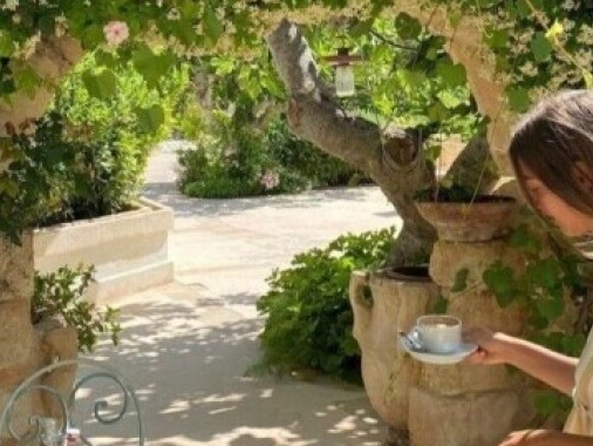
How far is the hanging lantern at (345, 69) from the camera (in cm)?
528.1
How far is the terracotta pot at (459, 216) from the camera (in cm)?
400.0
